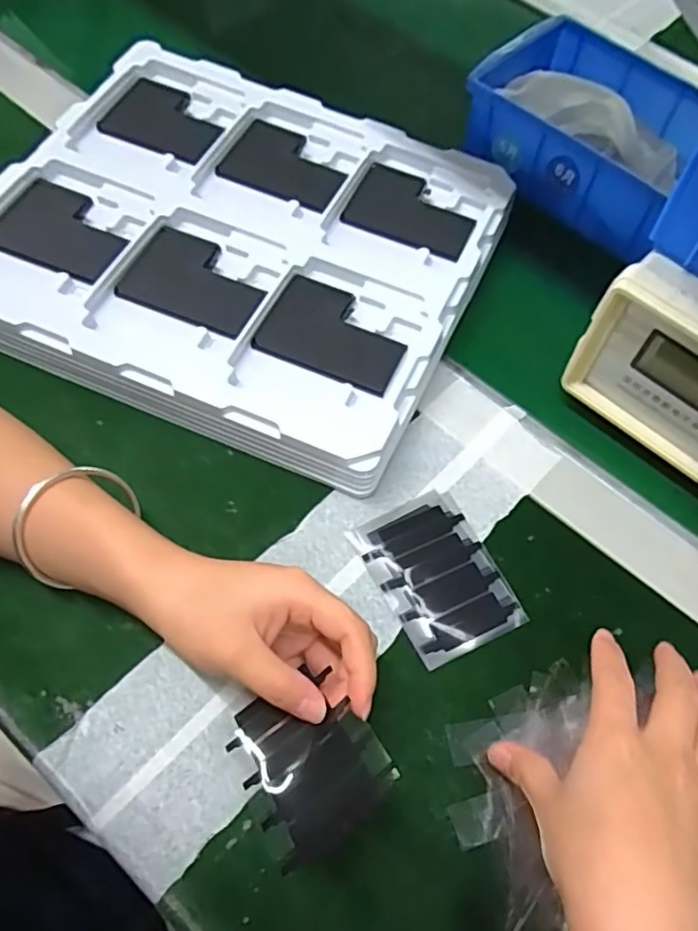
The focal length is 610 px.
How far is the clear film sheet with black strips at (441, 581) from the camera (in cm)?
35.8
